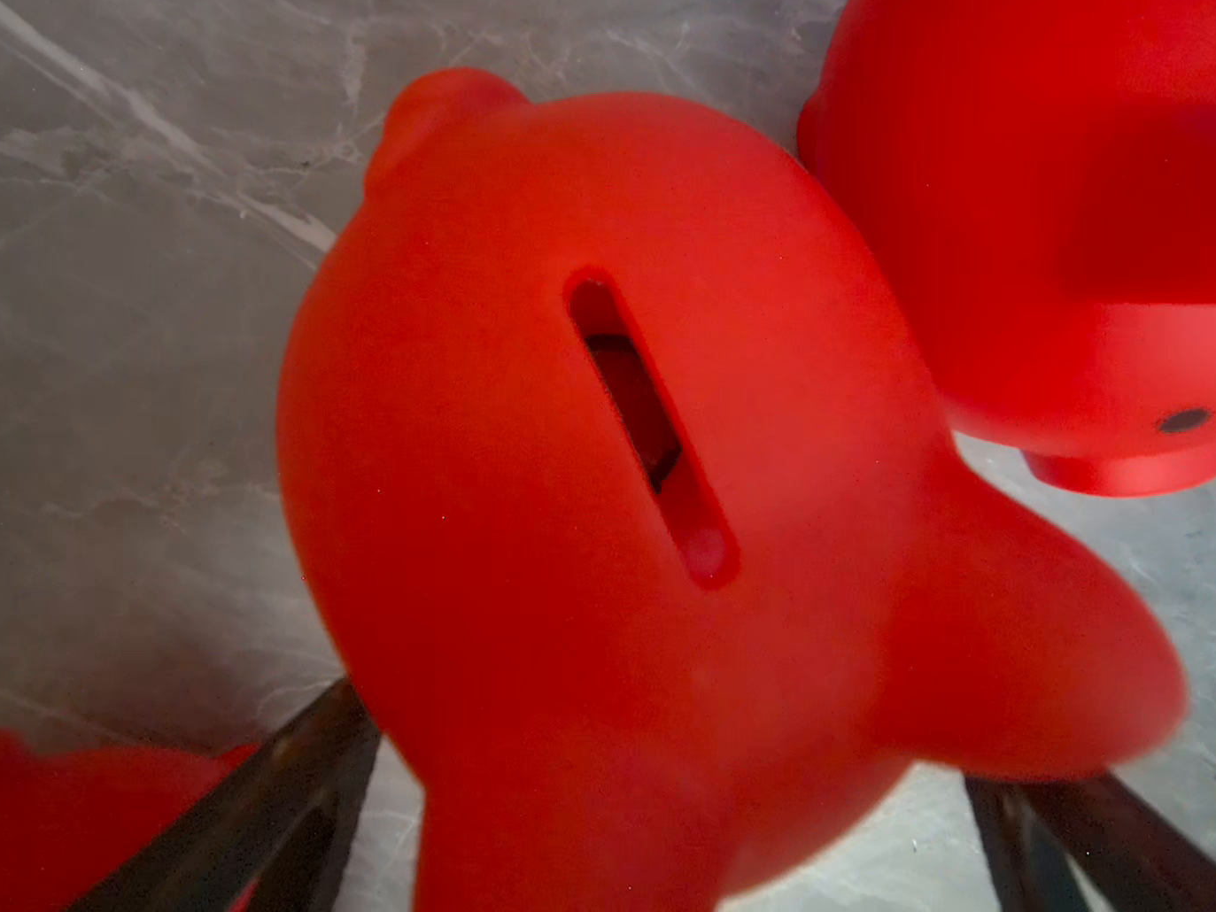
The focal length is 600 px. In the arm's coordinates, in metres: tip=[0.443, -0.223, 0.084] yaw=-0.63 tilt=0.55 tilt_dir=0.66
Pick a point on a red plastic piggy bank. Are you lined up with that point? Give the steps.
Red plastic piggy bank: at (1171, 135)
Spot straight below the gripper: (630, 586)
Gap right in the picture ≈ 0.058 m
Gap up in the picture ≈ 0.077 m
Picture right, in the arm's axes = (cos(yaw), sin(yaw)) = (cos(-0.63), sin(-0.63)) = (0.808, -0.589)
Picture up, in the arm's axes = (-sin(yaw), cos(yaw)) = (0.589, 0.808)
Move = gap right × picture right + gap up × picture up = 0.058 × (0.808, -0.589) + 0.077 × (0.589, 0.808) = (0.092, 0.028) m
Target = tip + move = (0.443, -0.223) + (0.092, 0.028) = (0.535, -0.195) m
Length of the move = √(0.092² + 0.028²) = 0.096 m
Lined up (within 0.02 m)? 0.096 ≥ 0.02, so no
